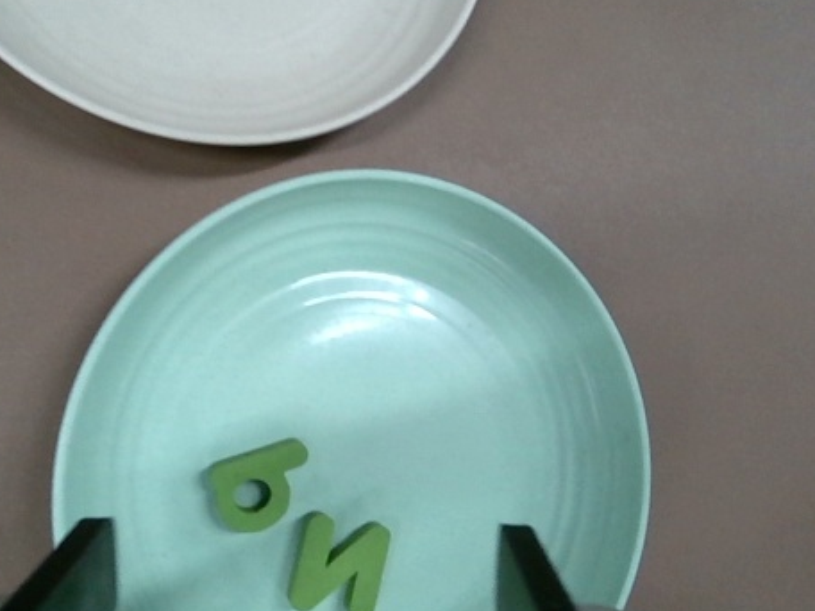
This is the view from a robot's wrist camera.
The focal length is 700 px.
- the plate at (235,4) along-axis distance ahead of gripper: 9.2 centimetres
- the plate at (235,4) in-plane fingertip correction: Left 3.0 centimetres; up 15.8 centimetres
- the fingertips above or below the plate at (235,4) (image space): Below
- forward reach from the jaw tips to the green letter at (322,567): 6.0 centimetres
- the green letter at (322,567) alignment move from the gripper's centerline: Right 0.1 centimetres; down 3.1 centimetres
